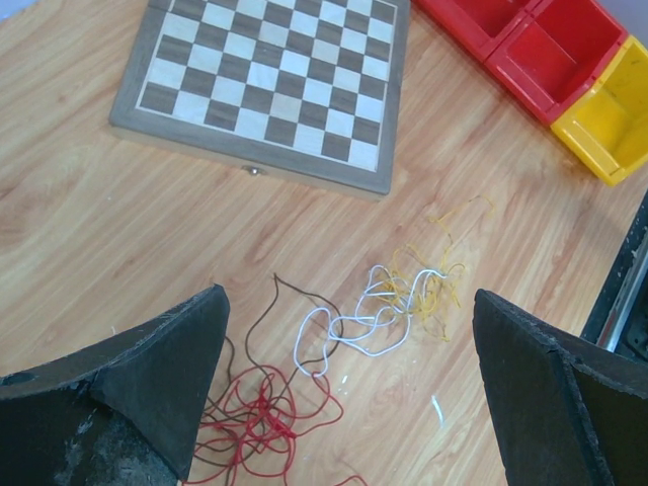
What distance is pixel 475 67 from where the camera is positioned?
59.7cm

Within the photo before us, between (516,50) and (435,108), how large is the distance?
0.620 feet

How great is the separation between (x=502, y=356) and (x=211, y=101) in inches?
16.51

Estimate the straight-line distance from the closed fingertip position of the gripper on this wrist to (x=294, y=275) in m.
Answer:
0.308

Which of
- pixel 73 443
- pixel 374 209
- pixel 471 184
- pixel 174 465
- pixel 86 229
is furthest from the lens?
pixel 471 184

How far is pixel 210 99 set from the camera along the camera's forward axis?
1.508 ft

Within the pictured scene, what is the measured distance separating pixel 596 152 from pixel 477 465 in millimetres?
420

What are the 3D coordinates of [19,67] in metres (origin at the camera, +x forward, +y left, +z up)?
(0.446, 0.297, 0.172)

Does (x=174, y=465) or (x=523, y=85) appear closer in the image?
(x=174, y=465)

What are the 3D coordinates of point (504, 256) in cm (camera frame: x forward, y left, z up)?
(52.2, -22.2, -1.7)

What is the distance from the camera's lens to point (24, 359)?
14.94 inches

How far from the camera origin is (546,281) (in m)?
0.527

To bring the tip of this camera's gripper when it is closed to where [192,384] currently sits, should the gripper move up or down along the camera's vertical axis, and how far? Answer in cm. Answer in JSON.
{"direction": "down", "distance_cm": 1.9}

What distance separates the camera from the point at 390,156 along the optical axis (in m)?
0.493

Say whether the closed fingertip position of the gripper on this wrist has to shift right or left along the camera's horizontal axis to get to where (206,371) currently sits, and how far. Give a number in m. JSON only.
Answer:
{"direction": "left", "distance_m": 0.043}

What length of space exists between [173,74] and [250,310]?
0.831 feet

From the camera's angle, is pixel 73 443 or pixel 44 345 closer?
pixel 73 443

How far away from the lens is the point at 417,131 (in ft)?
1.780

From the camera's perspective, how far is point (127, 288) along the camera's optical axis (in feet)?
1.356

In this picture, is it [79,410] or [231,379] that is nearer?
[79,410]

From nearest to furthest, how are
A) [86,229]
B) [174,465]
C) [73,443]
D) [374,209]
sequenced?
[73,443] < [174,465] < [86,229] < [374,209]

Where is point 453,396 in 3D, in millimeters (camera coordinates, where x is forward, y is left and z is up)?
(458, -139, -164)

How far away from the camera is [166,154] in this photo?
45.7 cm

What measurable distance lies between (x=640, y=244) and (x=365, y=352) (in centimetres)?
44.3

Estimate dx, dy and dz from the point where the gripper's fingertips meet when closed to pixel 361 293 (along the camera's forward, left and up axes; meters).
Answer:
(0.317, -0.033, -0.035)

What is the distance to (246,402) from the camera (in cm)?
41.0

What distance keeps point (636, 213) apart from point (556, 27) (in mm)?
299
